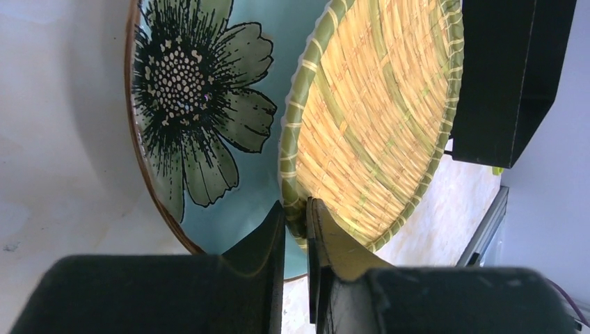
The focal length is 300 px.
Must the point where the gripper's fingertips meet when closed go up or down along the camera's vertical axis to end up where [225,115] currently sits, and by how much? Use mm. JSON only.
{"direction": "up", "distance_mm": 42}

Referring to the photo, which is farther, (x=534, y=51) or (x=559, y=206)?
(x=559, y=206)

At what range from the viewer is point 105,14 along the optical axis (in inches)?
4.00

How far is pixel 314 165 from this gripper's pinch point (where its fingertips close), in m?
0.021

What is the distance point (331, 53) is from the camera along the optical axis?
134 mm

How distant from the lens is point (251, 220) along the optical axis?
0.512ft

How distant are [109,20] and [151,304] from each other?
0.358ft

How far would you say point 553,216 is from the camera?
0.665 meters

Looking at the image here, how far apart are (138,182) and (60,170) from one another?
1.00 inches

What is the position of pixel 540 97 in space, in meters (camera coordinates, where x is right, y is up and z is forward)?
(0.365, 0.106, 0.451)

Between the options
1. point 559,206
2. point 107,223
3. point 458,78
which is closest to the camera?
point 107,223

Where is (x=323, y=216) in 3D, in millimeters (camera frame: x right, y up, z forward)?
(9, -19, 115)

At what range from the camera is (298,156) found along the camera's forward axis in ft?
0.458

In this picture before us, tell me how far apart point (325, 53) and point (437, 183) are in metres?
0.289

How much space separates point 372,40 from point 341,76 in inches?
1.11

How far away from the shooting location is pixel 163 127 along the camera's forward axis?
0.348ft

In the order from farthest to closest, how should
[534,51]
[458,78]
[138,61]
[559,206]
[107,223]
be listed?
[559,206] → [534,51] → [458,78] → [107,223] → [138,61]

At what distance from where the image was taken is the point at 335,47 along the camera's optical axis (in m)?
0.134

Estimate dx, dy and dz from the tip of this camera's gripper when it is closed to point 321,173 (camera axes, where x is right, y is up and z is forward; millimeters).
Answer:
(11, 16, 9)

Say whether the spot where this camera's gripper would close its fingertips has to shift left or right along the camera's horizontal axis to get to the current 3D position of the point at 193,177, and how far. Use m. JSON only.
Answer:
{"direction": "left", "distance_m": 0.043}

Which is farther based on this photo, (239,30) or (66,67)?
(239,30)

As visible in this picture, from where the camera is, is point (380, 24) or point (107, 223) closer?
point (107, 223)

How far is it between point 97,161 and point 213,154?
4.2 cm

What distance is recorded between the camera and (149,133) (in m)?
0.098

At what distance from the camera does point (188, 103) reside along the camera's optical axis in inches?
4.59

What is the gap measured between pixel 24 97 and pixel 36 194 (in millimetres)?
32

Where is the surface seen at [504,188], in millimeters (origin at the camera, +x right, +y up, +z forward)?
(478, -51, 697)
